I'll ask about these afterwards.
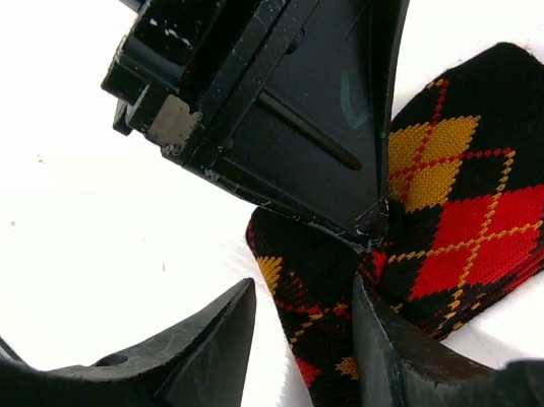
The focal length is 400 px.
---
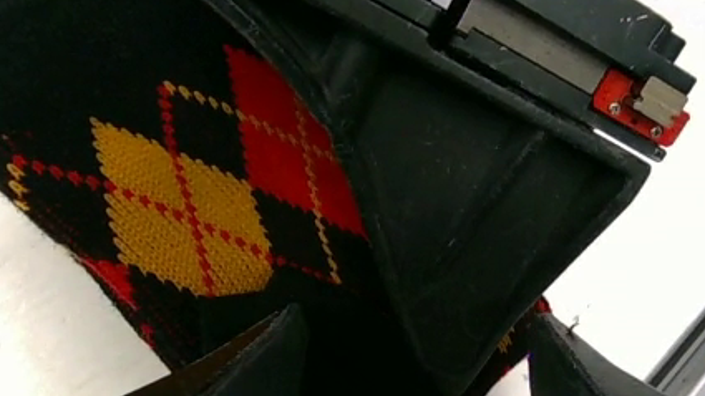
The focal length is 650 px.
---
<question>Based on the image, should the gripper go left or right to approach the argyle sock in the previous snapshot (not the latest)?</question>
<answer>Right</answer>
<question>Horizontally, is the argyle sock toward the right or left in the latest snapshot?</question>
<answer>Left</answer>
